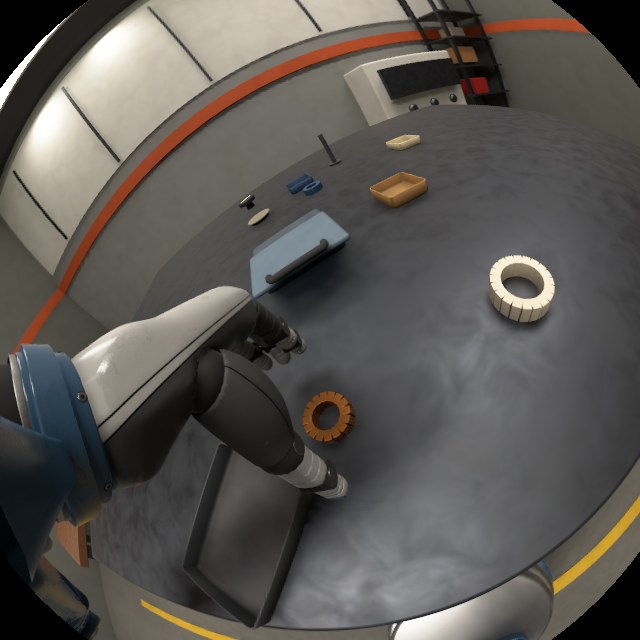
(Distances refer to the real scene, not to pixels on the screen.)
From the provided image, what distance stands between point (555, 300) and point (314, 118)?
147.28 inches

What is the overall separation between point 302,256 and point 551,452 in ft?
1.25

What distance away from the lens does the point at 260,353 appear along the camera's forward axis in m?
0.27

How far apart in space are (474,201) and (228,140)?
3.47 metres

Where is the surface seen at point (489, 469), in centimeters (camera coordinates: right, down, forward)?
(14.7, 13.0, 14.1)

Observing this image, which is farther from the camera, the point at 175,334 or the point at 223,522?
the point at 223,522

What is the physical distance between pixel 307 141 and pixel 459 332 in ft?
12.01

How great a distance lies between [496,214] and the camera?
29.7 cm

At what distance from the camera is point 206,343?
97 millimetres

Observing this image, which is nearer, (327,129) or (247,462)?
(247,462)

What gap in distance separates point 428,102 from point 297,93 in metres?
1.83

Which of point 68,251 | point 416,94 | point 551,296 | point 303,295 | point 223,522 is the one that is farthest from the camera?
point 68,251

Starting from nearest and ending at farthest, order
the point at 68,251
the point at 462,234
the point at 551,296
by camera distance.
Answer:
the point at 551,296
the point at 462,234
the point at 68,251

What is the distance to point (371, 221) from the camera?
44.6 centimetres

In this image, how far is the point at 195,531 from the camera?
193 millimetres

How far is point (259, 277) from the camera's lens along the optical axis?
0.39 metres

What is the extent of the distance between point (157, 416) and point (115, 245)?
14.668 ft

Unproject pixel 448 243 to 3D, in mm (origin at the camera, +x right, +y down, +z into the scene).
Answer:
(196, -117, 314)

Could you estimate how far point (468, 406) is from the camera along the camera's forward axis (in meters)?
0.18

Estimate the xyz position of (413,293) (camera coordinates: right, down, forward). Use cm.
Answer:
(12.3, -3.5, 29.5)

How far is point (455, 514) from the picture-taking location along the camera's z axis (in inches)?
5.17

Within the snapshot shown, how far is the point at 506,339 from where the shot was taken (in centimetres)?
19.8
